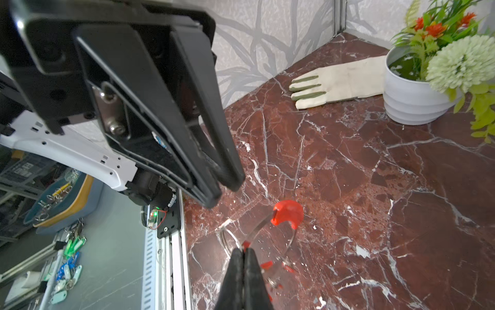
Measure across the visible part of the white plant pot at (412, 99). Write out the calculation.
Physical size ≈ 13.1 cm
Edge pixels: (386, 71), (433, 120)
Size in pixels = sqrt((433 - 386)^2 + (120 - 71)^2) = 68 px
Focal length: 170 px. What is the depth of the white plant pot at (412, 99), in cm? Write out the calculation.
Depth = focal length * physical size / size in pixels = 170 * 13.1 / 68 = 32.8 cm
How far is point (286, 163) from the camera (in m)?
0.435
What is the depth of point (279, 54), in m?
0.673
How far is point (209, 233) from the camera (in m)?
0.424
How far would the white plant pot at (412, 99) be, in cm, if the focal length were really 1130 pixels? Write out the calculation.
Depth = focal length * physical size / size in pixels = 1130 * 13.1 / 68 = 217.7 cm
